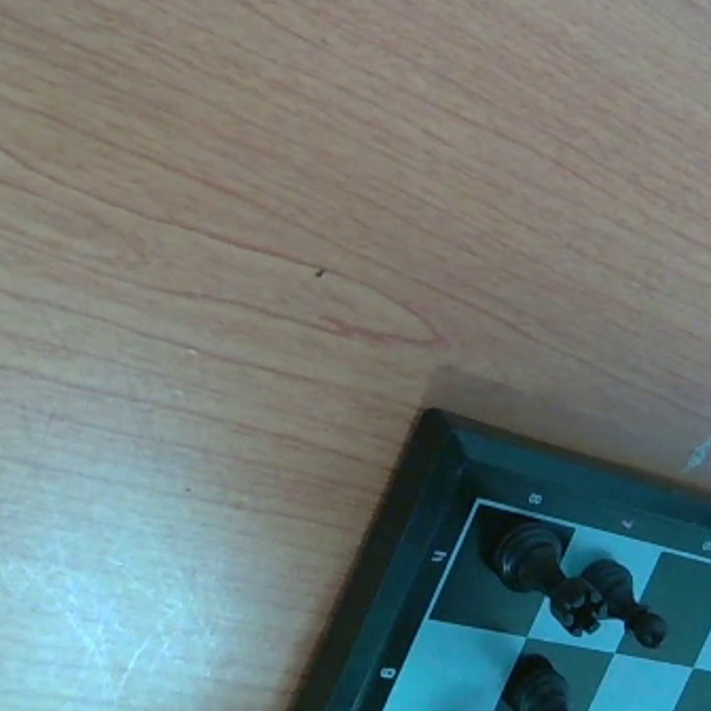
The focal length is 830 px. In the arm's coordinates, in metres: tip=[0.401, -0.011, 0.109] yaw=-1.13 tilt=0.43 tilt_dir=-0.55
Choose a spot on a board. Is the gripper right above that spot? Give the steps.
Board: at (426, 640)
Where the gripper would land: (194, 326)
Error right in the image: about 0.050 m
Error up in the image: about -0.081 m
Image right, in the arm's axes = (cos(yaw), sin(yaw)) = (cos(-1.13), sin(-1.13)) = (0.427, -0.904)
Image up, in the arm's axes = (-sin(yaw), cos(yaw)) = (0.904, 0.427)
Move = error right * image right + error up * image up = 0.050 * (0.427, -0.904) + (-0.081) * (0.904, 0.427) = (-0.052, -0.080) m
New position = tip + move = (0.401, -0.011) + (-0.052, -0.080) = (0.349, -0.091) m
Length of the move = sqrt((-0.052)^2 + (-0.080)^2) = 0.095 m
Lined up (within 0.02 m)? 0.095 >= 0.02, so no
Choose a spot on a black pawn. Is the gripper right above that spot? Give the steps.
Black pawn: at (534, 693)
Where the gripper would land: (194, 326)
Error right in the image: about 0.080 m
Error up in the image: about -0.102 m
Image right, in the arm's axes = (cos(yaw), sin(yaw)) = (cos(-1.13), sin(-1.13)) = (0.427, -0.904)
Image up, in the arm's axes = (-sin(yaw), cos(yaw)) = (0.904, 0.427)
Move = error right * image right + error up * image up = 0.080 * (0.427, -0.904) + (-0.102) * (0.904, 0.427) = (-0.058, -0.116) m
New position = tip + move = (0.401, -0.011) + (-0.058, -0.116) = (0.343, -0.127) m
Length of the move = sqrt((-0.058)^2 + (-0.116)^2) = 0.130 m
Lined up (within 0.02 m)? 0.130 >= 0.02, so no
